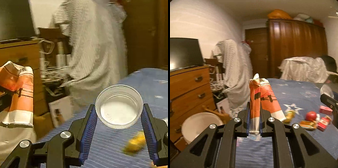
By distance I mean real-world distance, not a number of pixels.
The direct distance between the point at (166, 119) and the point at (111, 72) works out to 1.2 m.
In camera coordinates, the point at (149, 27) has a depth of 2.2 m.
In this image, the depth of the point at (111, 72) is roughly 1.7 m.
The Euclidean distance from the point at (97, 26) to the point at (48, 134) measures 1.3 m.
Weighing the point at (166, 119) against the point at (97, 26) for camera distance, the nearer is the point at (166, 119).
